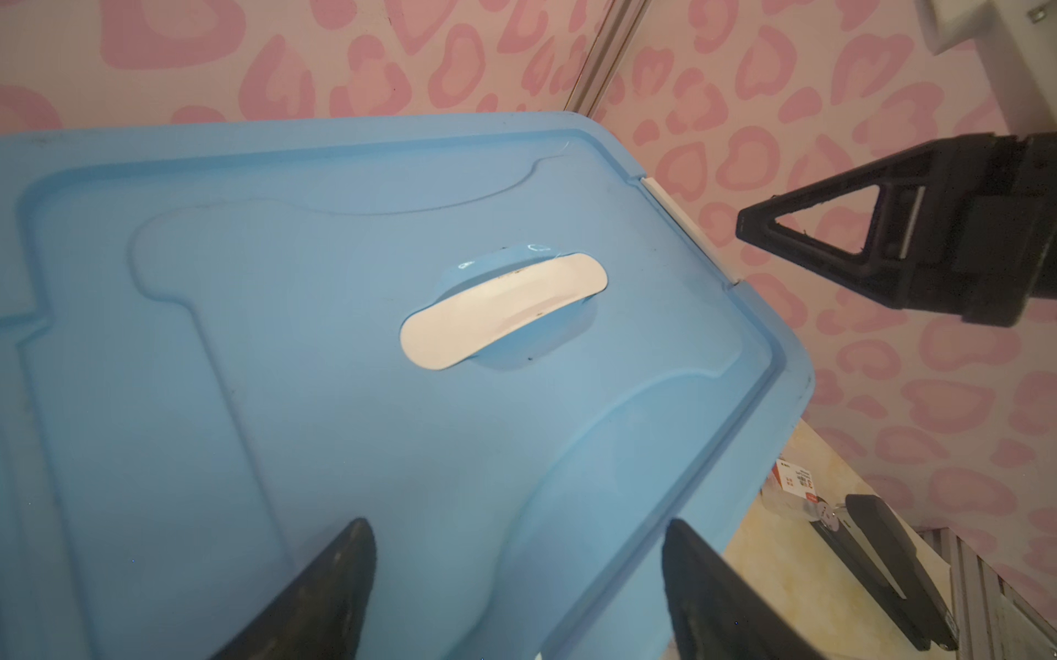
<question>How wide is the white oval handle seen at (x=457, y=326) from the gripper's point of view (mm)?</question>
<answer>I'd put it at 24mm.</answer>
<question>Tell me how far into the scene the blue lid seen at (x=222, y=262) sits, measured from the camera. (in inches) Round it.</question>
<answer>The camera is 5in from the blue lid seen at (x=222, y=262).</answer>
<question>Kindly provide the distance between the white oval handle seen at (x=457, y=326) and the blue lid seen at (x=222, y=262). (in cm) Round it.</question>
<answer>They're about 8cm apart.</answer>
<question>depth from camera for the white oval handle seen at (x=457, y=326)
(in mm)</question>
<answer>Maybe 144mm.</answer>
